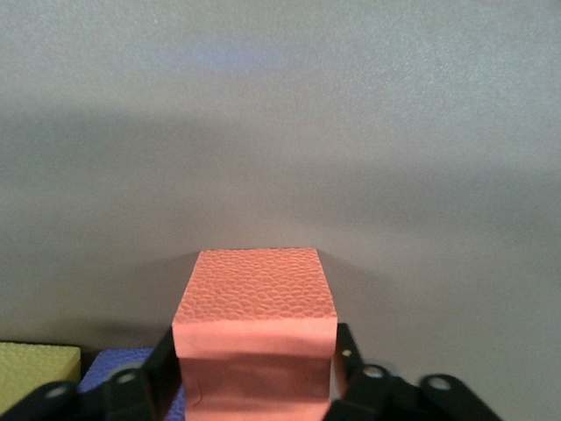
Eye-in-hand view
Question: Which of the orange block at pixel (254, 324) and the purple block at pixel (110, 360) is closer to the fingertips of the robot arm?
Answer: The orange block.

Question: How far away from the fingertips is the yellow block at pixel (30, 366)?
Answer: 12.6 centimeters.

